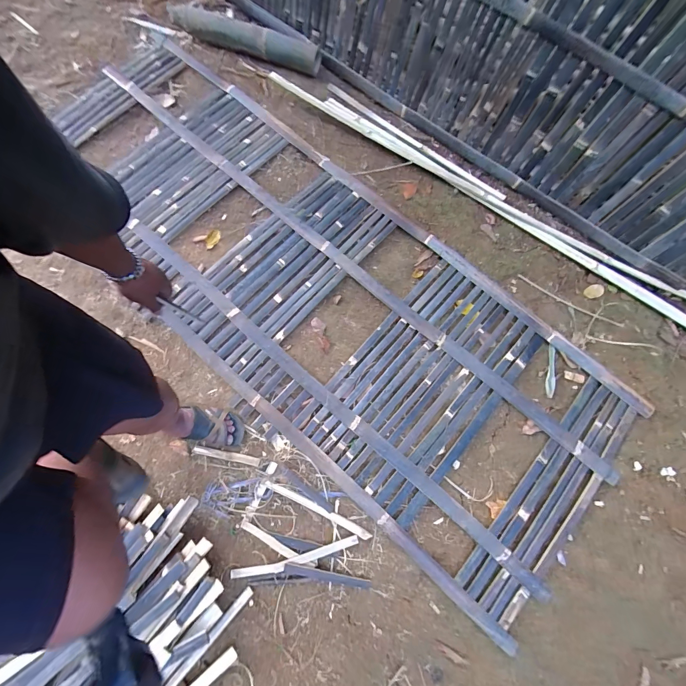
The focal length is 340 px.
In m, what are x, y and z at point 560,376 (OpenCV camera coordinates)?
(0.748, 0.117, 1.183)

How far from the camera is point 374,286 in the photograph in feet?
4.091

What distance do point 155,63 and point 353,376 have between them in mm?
1602

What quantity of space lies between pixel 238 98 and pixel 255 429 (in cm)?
132.6

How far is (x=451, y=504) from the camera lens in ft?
3.398

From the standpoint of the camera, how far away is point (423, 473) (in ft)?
3.481

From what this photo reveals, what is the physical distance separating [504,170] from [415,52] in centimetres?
71.4

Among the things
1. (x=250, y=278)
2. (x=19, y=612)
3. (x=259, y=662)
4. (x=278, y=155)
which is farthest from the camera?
(x=278, y=155)

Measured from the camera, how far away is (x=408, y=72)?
1533 millimetres

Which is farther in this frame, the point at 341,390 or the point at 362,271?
the point at 362,271

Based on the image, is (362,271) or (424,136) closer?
(362,271)

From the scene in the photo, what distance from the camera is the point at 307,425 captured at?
1.108 meters

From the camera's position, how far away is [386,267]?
1.301 m

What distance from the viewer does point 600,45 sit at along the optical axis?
1.043 meters

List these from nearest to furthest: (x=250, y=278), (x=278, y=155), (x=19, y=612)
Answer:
(x=19, y=612) < (x=250, y=278) < (x=278, y=155)

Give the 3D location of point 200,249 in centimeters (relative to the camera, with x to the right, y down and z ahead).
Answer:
(-53.0, -34.5, 127.8)

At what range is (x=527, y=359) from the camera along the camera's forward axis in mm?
1193

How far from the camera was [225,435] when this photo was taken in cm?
109.6

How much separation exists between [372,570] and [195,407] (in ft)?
2.340

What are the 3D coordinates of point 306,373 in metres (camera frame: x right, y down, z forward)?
(-0.121, 0.099, 1.132)

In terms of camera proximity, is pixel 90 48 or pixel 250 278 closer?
pixel 250 278

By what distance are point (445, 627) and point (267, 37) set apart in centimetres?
225.1

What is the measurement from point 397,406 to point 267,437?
1.416ft
